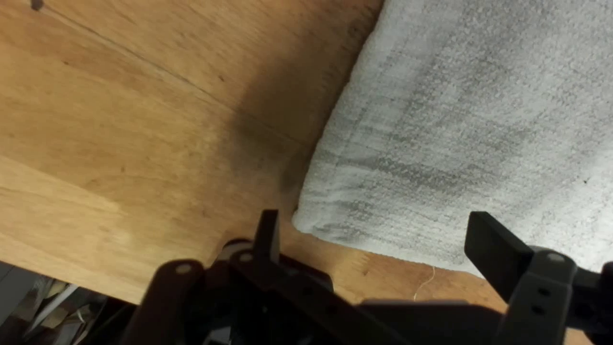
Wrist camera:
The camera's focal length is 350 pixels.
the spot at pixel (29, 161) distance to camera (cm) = 17.9
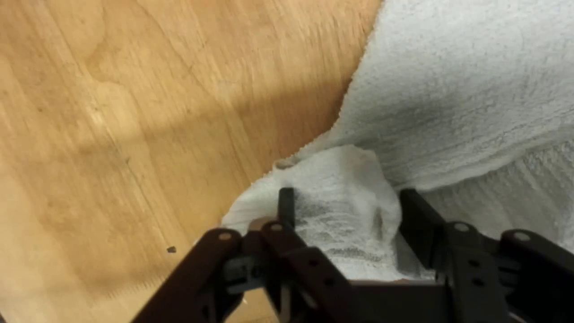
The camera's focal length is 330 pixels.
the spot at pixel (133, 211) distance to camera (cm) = 20.6
